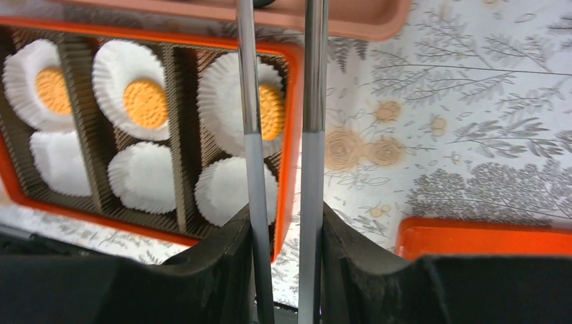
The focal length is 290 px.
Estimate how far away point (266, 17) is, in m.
0.21
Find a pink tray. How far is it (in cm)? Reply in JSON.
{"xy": [366, 19], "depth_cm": 21.0}
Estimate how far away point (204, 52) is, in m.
0.26
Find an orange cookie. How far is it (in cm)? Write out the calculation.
Pixel: (144, 94)
Edges: (144, 79), (146, 127)
Apparent size = sqrt((146 - 144)^2 + (127 - 79)^2) = 48 px
Actual size ≈ 4.8 cm
Distance from the camera = focal length * actual size / apparent size = 290 * 4.8 / 48 = 29.0 cm
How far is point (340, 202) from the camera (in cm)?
30.7
